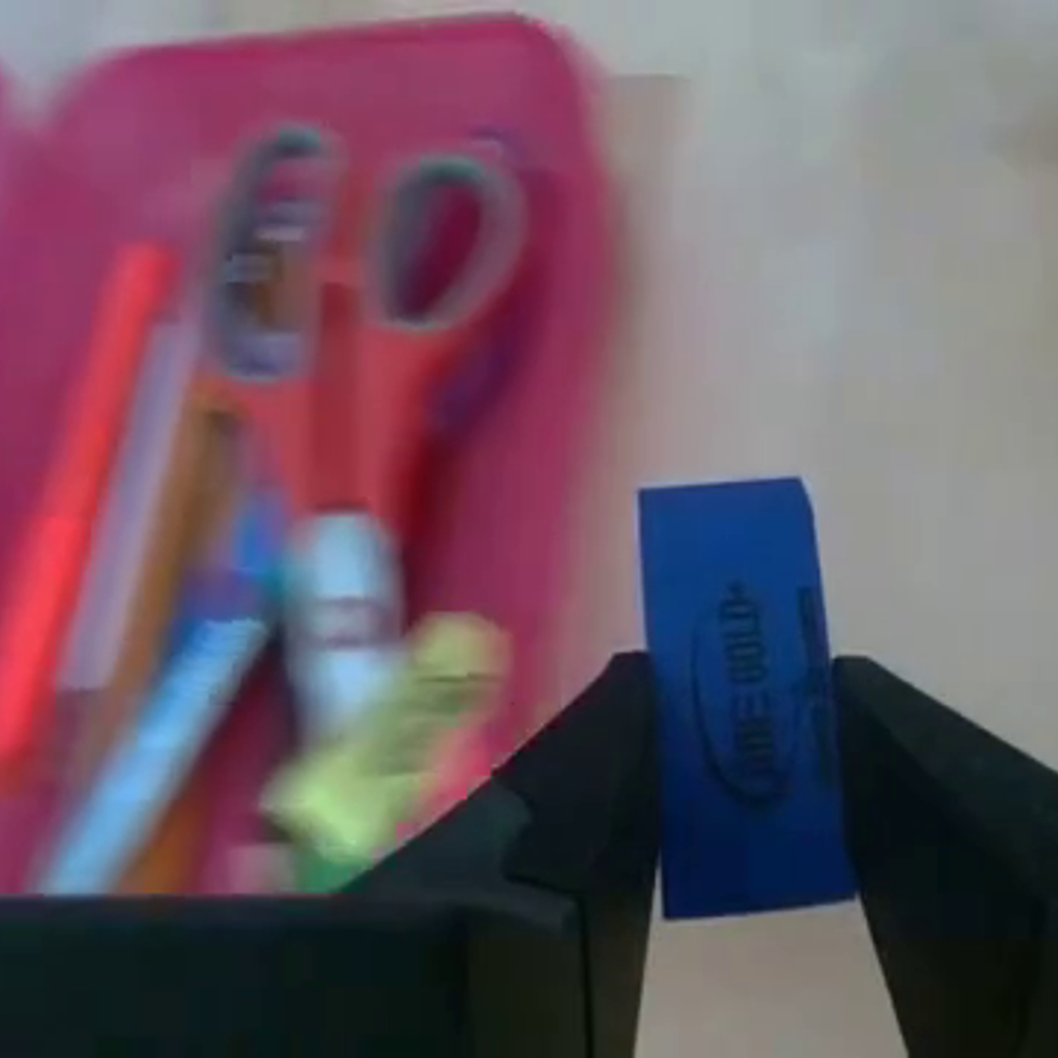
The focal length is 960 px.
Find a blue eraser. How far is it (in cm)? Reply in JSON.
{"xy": [756, 856], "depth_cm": 9.4}
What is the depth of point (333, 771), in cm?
17.3
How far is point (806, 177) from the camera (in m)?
0.22
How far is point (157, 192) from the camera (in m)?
0.24
